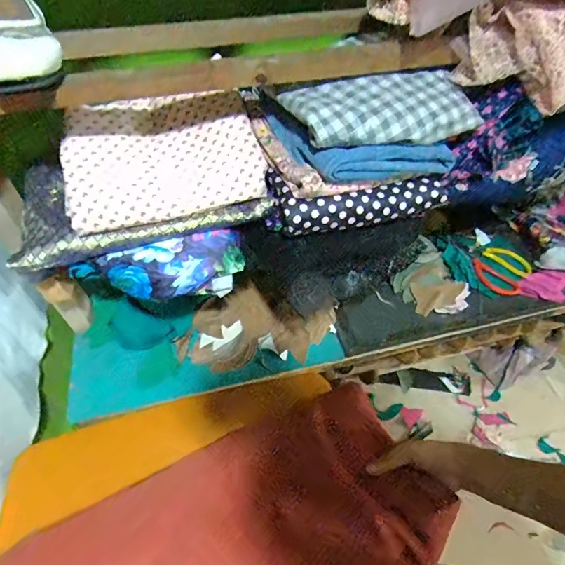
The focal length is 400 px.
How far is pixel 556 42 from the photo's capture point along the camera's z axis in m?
0.44

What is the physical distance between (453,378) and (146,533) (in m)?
1.16

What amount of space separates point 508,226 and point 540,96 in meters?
0.56

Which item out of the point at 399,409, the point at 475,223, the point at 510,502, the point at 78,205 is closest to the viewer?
the point at 510,502

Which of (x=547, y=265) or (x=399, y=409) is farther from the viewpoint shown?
(x=399, y=409)

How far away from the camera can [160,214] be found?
509 millimetres

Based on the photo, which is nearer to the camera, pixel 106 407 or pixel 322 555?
pixel 322 555

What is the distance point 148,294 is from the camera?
1.794 ft

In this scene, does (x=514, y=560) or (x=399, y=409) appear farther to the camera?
(x=399, y=409)

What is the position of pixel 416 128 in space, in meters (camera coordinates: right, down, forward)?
(0.158, -0.181, 0.469)

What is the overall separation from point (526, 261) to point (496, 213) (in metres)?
0.17

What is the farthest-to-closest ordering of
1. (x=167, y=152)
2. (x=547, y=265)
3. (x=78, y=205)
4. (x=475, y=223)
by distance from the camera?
1. (x=475, y=223)
2. (x=547, y=265)
3. (x=167, y=152)
4. (x=78, y=205)

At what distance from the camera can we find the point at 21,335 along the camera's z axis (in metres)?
0.69

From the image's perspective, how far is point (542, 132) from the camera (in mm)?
593

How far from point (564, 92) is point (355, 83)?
242 millimetres

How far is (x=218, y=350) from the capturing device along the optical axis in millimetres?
739

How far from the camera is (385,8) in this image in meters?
0.47

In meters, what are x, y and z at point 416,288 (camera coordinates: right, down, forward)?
(0.275, 0.012, 0.818)

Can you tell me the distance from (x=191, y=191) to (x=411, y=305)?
51.4 cm

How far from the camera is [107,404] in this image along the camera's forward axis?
0.73 meters

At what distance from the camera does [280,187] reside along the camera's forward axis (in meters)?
0.53

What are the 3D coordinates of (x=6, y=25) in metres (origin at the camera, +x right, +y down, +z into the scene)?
(-0.268, -0.249, 0.387)

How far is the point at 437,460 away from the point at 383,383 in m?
0.88
